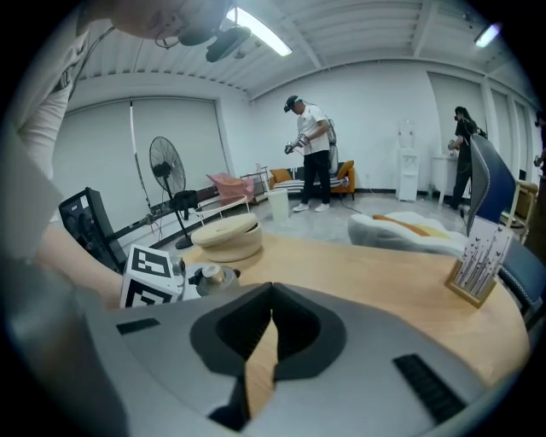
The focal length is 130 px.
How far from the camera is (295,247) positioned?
0.406 metres

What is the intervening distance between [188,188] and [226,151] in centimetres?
119.9

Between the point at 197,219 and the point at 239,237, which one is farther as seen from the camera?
the point at 197,219

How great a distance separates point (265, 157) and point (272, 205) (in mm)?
2204

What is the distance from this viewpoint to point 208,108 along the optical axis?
6.985ft

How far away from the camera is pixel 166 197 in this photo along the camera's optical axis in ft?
6.034

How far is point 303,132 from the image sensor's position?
4.869 ft

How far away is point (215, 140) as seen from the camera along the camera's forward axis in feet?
8.016

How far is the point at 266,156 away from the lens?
3293mm

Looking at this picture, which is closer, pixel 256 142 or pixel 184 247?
pixel 184 247

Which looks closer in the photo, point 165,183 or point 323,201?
point 165,183

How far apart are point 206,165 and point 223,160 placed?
46.3cm

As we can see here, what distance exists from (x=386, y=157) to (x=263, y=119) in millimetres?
3033

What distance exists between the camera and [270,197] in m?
1.677

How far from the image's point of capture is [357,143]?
2100mm

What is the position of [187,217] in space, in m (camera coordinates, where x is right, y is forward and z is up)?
(-1.513, 1.937, 0.029)

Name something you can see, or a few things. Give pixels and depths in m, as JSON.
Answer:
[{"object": "floor fan", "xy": [166, 163], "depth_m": 1.194}]

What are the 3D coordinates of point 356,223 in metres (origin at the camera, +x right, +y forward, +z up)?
(0.452, 0.654, -0.024)
